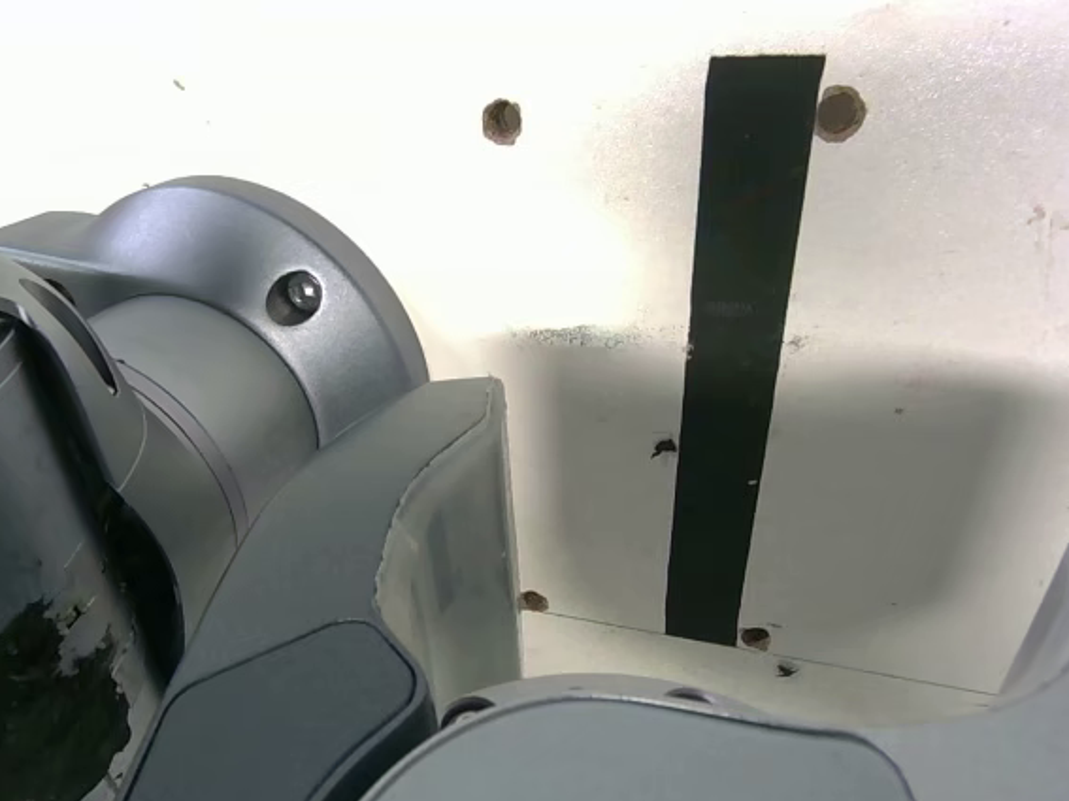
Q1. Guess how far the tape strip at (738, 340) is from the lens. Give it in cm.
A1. 16.2 cm

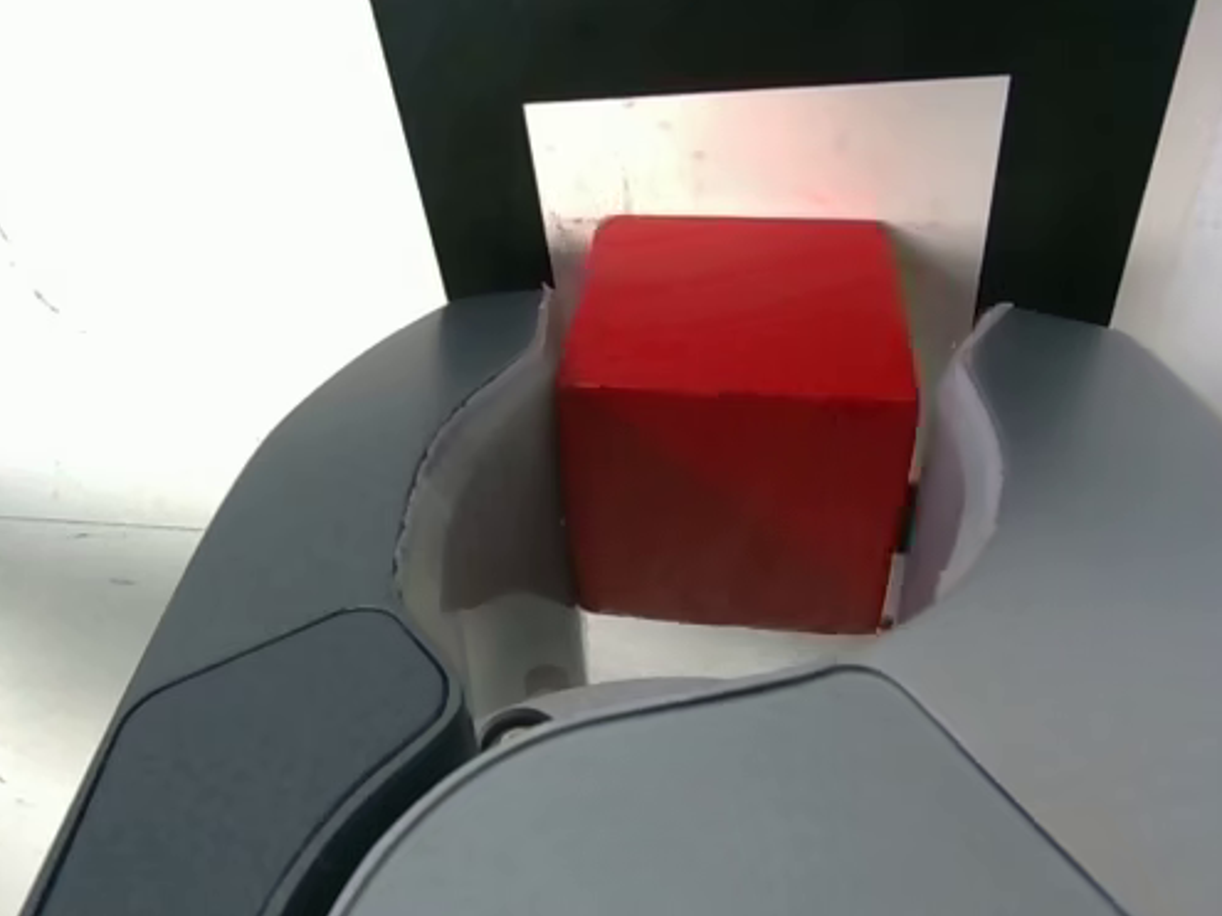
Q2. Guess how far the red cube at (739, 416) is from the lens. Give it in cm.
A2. 10.8 cm

